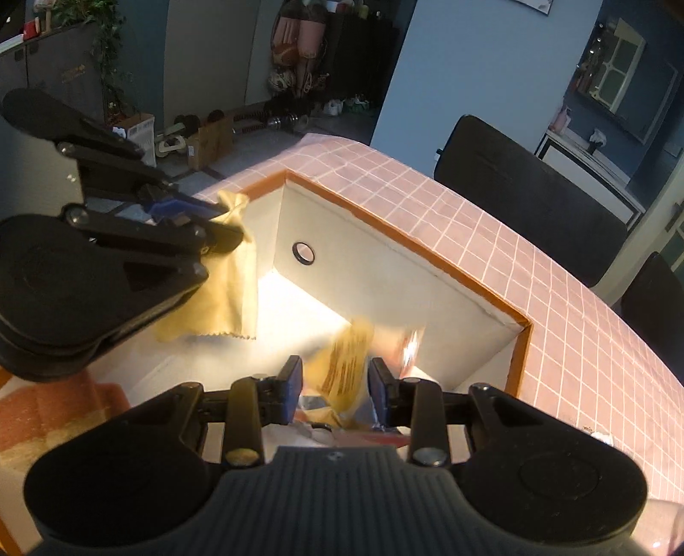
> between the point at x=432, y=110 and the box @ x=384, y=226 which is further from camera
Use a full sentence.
Of the point at x=432, y=110 and the box @ x=384, y=226, the one with the larger depth is the point at x=432, y=110.
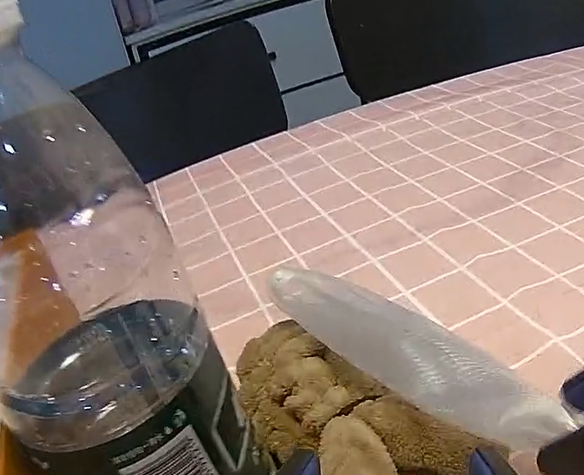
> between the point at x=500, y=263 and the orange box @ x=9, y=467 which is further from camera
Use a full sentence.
Of the point at x=500, y=263 and the orange box @ x=9, y=467, the one with the larger depth is the point at x=500, y=263.
